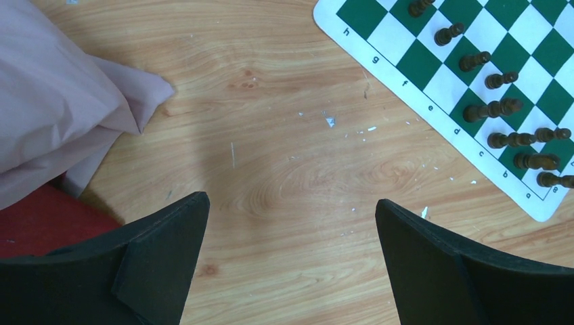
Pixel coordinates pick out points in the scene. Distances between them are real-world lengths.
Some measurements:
[request] How far is the spot at (441, 186) from the spot at (87, 261)? Reply in plain English.
[reply] ~30.6 centimetres
[request] If you stretched a string from the spot at (402, 149) straight to the spot at (215, 179), how long would it be? Reply in plain English.
[reply] That's roughly 18.1 centimetres.
[request] depth of the spot at (441, 186)
Reply in plain English.
[reply] 29.7 centimetres or so.
[request] Need the farther of the spot at (215, 179) and the spot at (86, 271) from the camera. Reply in plain English.
[reply] I'd go with the spot at (215, 179).
[request] From where this photo was taken, how far away is the spot at (267, 285)? Reply in plain English.
[reply] 26.9 centimetres from the camera.
[request] Distance from camera: which is greater, the spot at (275, 36) or the spot at (87, 261)? Reply in plain English.
[reply] The spot at (275, 36) is further away.
[request] camera to the spot at (402, 149) distance pls
Reply in plain English.
[reply] Roughly 28.8 centimetres from the viewpoint.
[request] How far is the spot at (267, 285) located from the spot at (86, 271)? Reply in plain English.
[reply] ~22.5 centimetres
